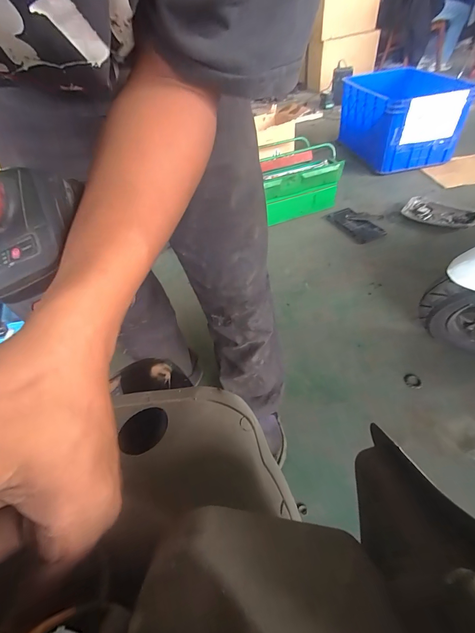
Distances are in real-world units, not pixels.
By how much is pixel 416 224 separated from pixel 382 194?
0.299 meters

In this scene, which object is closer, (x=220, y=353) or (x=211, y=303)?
(x=211, y=303)

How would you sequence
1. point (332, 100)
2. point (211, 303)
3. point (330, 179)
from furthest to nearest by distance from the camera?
point (332, 100), point (330, 179), point (211, 303)

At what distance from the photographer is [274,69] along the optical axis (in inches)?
9.18

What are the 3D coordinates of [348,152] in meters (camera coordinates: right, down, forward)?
(0.641, -0.947, 1.807)

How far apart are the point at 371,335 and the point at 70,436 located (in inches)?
39.97

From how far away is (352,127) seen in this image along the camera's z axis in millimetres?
1765

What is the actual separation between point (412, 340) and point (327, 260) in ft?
1.575

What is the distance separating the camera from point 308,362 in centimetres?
100.1

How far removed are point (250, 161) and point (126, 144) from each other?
0.913ft

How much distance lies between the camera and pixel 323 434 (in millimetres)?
843

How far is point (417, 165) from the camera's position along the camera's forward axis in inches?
62.22

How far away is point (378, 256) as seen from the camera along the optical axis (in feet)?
4.128

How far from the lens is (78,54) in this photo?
0.675 ft

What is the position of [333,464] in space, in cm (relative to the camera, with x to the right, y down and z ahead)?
(24.4, 37.4, 79.1)

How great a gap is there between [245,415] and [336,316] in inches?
34.59

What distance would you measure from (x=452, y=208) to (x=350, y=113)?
2.710 feet

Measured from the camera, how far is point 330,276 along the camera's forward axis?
1.228 metres

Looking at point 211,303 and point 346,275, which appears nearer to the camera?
point 211,303

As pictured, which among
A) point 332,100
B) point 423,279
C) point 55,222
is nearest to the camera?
point 55,222

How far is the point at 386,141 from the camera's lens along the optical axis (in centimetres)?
153.8

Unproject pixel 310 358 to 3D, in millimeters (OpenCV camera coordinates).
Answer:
(235, 135, 1006)

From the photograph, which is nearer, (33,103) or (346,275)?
(33,103)
